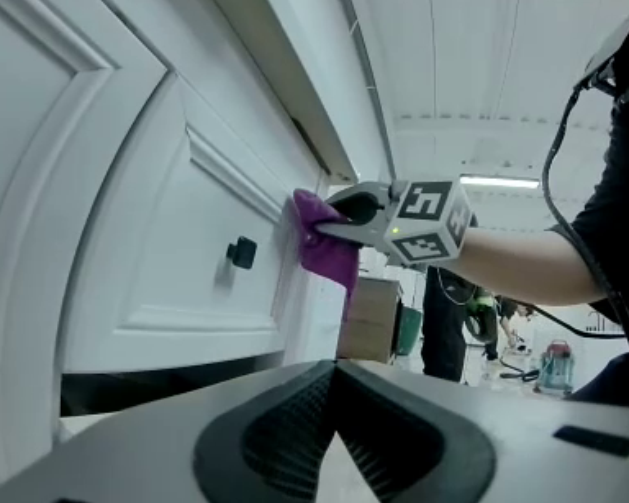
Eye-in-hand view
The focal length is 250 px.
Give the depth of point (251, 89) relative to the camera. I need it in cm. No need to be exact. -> It's about 24 cm away.
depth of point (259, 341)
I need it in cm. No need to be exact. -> Maybe 29 cm.
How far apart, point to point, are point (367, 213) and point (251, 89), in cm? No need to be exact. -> The distance is about 22 cm.
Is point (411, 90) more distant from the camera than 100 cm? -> Yes
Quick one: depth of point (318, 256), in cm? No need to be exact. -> Looks like 36 cm.
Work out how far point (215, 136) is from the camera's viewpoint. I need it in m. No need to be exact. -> 0.20 m, roughly.
